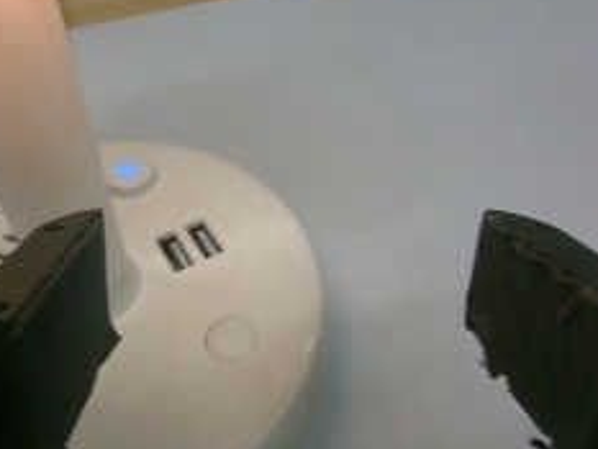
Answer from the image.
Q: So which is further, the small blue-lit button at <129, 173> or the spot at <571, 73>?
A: The spot at <571, 73>.
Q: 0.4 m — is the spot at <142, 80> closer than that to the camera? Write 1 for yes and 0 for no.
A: 1
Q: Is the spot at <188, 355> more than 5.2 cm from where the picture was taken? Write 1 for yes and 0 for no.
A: 1
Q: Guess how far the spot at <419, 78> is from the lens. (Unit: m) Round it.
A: 0.26 m.
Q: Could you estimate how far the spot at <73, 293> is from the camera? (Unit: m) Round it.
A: 0.08 m.
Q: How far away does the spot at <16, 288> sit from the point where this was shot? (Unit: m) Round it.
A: 0.07 m.
